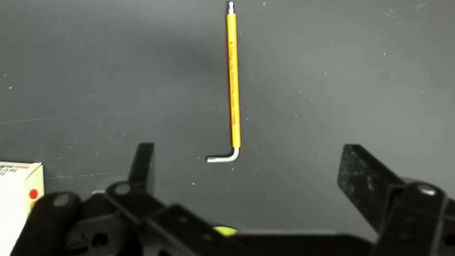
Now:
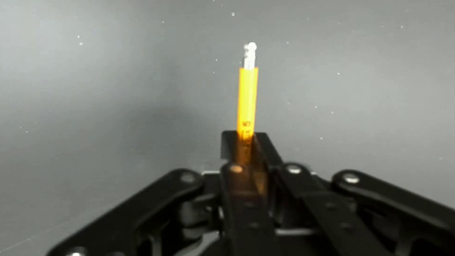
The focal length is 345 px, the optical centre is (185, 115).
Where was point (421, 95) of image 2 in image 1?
[378, 107]
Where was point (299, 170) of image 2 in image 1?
on the gripper
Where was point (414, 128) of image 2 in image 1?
[364, 129]
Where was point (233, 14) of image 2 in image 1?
[262, 1]
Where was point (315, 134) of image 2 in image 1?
[290, 109]
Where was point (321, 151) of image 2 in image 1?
[291, 123]
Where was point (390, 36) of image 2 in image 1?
[371, 55]
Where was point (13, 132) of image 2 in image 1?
[78, 35]
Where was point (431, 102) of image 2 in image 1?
[384, 114]
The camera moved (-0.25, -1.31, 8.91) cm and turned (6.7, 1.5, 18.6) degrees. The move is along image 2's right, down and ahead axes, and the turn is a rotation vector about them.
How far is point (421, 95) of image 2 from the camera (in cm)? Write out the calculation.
Match in image 1: (378, 107)
Lens distortion: small
With the camera's turn undone = (378, 107) rotated by (-6.7, -1.5, -18.6) degrees = (359, 88)
Shift in x = 359 − 421 = -62 px
Pixels from centre = 359 − 185 = 174 px
Depth = (focal length × move right − pixels from centre × move ahead) ÷ shift = (345 × (-0.25) − 174 × 8.91) ÷ (-62) = (-86.25 − 1550.34) ÷ (-62) = -1636.59 ÷ (-62) = 26.4 cm
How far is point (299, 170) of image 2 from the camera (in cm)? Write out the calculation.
Match in image 1: it moves with the camera, so can't triangulate
Depth ≈ 12.7 cm
